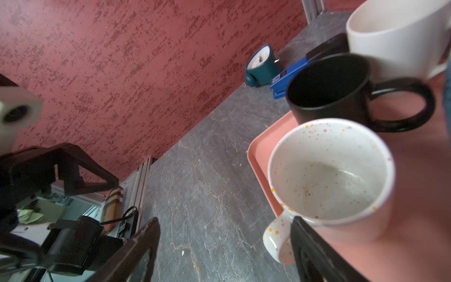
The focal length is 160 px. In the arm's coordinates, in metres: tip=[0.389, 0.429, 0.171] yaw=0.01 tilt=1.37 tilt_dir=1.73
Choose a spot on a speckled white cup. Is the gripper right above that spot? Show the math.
Speckled white cup: pixel (315, 150)
Where the gripper would land: (266, 254)
Gap right in the image ≈ 0.071 m
Gap up in the image ≈ 0.083 m
Image right, in the arm's axes = (cos(yaw), sin(yaw)) = (cos(0.01), sin(0.01)) = (1.000, 0.010)
Image up, in the arm's axes = (-sin(yaw), cos(yaw)) = (-0.010, 1.000)
Move = gap right × image right + gap up × image up = 0.071 × (1.000, 0.010) + 0.083 × (-0.010, 1.000) = (0.070, 0.084) m
New position = tip + move = (0.389, 0.429) + (0.070, 0.084) = (0.459, 0.513) m
Distance to move = √(0.070² + 0.084²) = 0.109 m
Lined up (within 0.02 m)? 0.109 ≥ 0.02, so no
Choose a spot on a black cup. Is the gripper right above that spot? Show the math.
Black cup: pixel (331, 89)
Where the gripper would land: (266, 254)
Gap right in the image ≈ 0.127 m
Gap up in the image ≈ 0.167 m
Image right, in the arm's axes = (cos(yaw), sin(yaw)) = (cos(0.01), sin(0.01)) = (1.000, 0.010)
Image up, in the arm's axes = (-sin(yaw), cos(yaw)) = (-0.010, 1.000)
Move = gap right × image right + gap up × image up = 0.127 × (1.000, 0.010) + 0.167 × (-0.010, 1.000) = (0.125, 0.168) m
New position = tip + move = (0.389, 0.429) + (0.125, 0.168) = (0.514, 0.597) m
Distance to move = √(0.125² + 0.168²) = 0.209 m
Lined up (within 0.02 m)? 0.209 ≥ 0.02, so no
